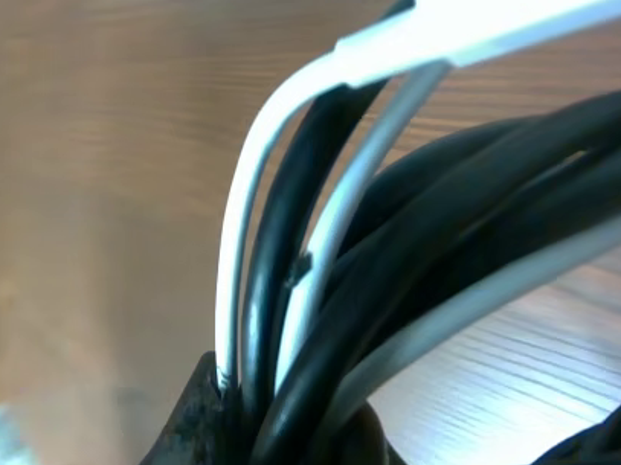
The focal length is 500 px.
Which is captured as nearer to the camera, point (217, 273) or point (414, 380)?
point (414, 380)

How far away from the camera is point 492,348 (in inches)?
9.73

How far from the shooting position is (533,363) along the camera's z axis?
9.25 inches

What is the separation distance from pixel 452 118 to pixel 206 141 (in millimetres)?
218

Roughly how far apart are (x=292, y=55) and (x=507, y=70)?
151 millimetres

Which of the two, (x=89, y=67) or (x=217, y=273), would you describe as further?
(x=89, y=67)

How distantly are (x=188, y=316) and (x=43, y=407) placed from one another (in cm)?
42.5

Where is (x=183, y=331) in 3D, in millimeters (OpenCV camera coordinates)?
(-112, 88, 431)

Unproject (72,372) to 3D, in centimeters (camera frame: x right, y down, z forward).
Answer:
(-30.5, 18.0, 60.9)

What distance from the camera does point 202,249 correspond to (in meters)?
0.413

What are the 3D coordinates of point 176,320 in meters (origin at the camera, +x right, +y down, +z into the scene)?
(-0.122, 0.080, 0.439)

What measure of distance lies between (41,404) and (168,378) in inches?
14.81

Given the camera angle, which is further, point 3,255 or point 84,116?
point 3,255

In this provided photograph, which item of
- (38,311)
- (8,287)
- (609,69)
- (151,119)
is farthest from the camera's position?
(8,287)

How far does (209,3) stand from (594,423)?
0.388 meters

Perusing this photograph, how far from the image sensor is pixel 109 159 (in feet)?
1.765

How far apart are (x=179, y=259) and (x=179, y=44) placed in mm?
197

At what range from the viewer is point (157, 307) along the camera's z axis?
0.463 m

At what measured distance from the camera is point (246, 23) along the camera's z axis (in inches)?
14.70

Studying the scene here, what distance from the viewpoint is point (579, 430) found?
222 millimetres

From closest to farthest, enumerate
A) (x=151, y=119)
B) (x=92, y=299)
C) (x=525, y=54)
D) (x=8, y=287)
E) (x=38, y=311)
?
(x=525, y=54), (x=151, y=119), (x=92, y=299), (x=38, y=311), (x=8, y=287)

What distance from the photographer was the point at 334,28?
12.35 inches

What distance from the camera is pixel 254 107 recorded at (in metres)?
0.365
